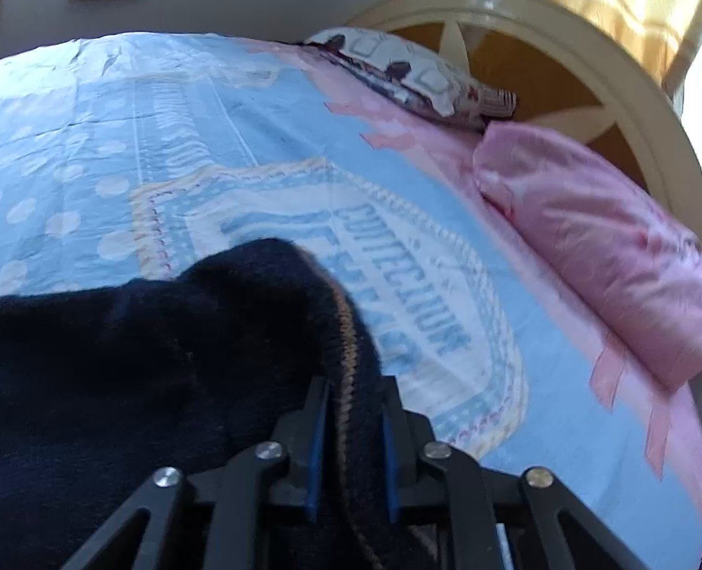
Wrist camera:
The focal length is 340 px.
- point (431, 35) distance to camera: 95 cm.
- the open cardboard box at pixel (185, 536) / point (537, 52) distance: Open cardboard box not visible.
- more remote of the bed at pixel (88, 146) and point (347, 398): The bed at pixel (88, 146).
